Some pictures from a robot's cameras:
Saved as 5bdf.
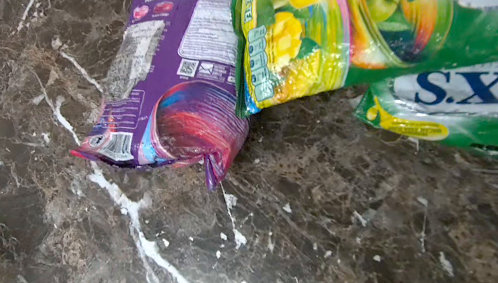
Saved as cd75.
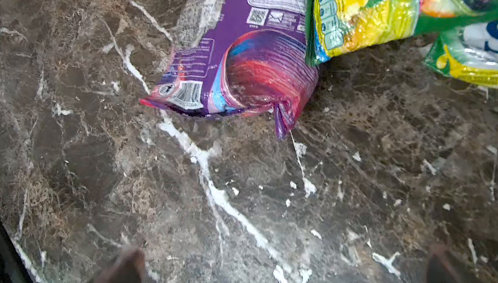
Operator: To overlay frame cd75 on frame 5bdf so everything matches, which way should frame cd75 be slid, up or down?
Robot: down
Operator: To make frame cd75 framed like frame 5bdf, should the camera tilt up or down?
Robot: up
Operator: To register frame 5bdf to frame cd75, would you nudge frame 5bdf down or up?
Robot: up
